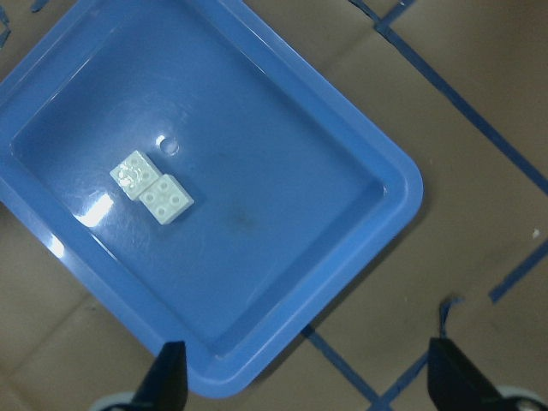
Q: After a 4.1 inches push forward along its pointing axis, is the end effector still shy of the white block at (x=166, y=199)?
A: yes
Q: After a 20 inches push forward along its pointing axis, is the end effector still shy of the blue tray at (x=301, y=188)?
A: no
Q: If the end effector should aim straight at the white block at (x=166, y=199), what in-plane move is needed?
A: Move 4.2 inches left and 1.7 inches up to align with the white block at (x=166, y=199).
